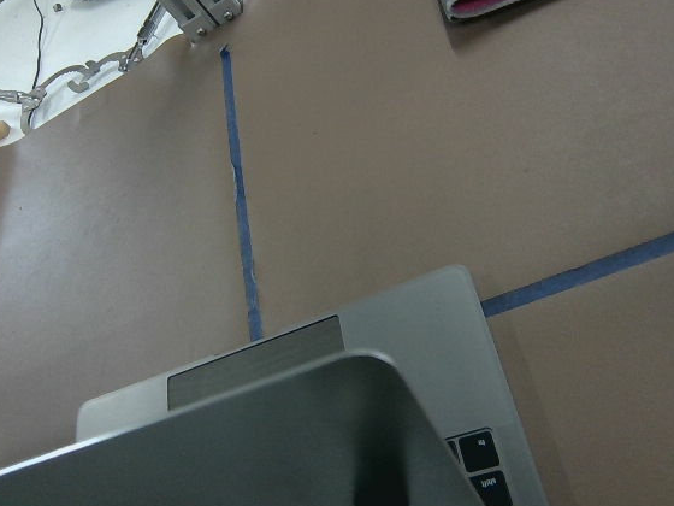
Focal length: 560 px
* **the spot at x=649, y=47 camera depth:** 0.336 m
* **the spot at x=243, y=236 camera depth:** 0.427 m
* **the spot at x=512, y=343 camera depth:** 0.301 m
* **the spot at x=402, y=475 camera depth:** 0.128 m
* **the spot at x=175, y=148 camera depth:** 0.512 m
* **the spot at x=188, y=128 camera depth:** 0.517 m
